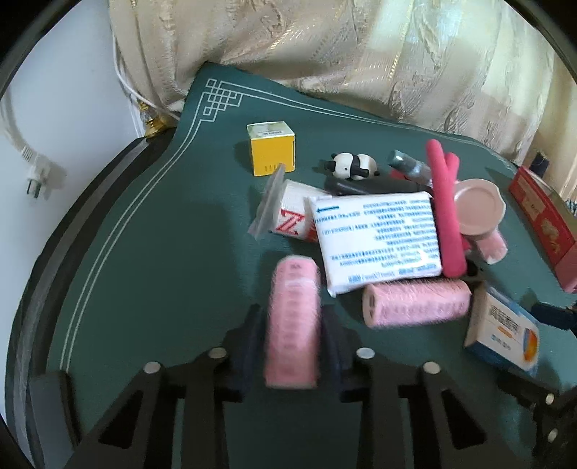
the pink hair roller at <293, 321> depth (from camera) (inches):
4
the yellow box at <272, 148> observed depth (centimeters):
20
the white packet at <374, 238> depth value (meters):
0.12
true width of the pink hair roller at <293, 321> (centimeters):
3
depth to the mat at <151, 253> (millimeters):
161
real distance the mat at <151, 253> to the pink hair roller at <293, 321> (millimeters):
137
